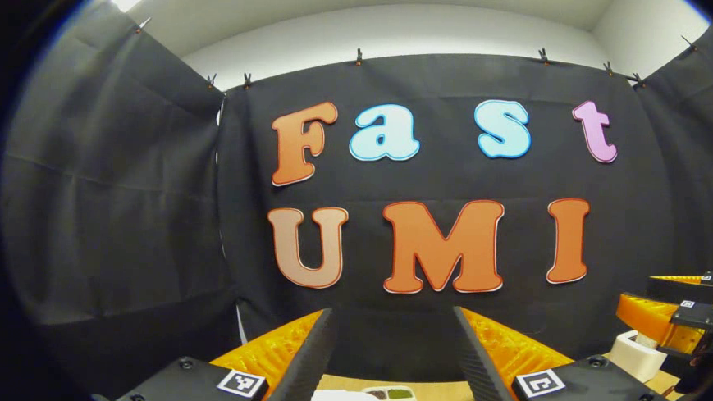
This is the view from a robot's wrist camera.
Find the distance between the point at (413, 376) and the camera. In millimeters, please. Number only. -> 674
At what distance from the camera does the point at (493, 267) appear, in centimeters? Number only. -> 63.1
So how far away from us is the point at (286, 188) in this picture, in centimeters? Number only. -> 96.3
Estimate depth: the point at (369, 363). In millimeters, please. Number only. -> 739
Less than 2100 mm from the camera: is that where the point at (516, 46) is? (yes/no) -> yes
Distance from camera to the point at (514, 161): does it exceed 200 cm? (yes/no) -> no
